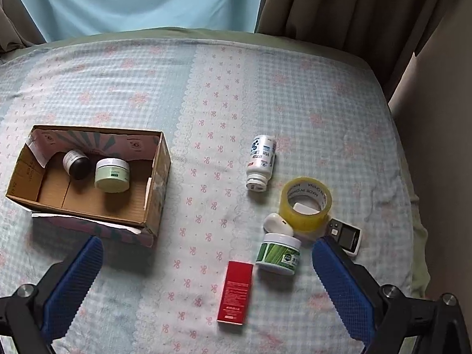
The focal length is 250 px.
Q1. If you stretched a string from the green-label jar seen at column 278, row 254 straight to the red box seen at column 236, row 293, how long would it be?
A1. About 3.6 inches, straight-line.

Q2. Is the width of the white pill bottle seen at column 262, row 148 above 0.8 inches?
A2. Yes.

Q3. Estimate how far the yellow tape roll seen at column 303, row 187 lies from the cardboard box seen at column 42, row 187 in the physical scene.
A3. It's about 22.5 inches.

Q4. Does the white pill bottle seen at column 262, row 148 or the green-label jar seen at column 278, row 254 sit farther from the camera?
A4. I think the white pill bottle.

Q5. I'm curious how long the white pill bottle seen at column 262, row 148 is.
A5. Estimated 4.5 inches.

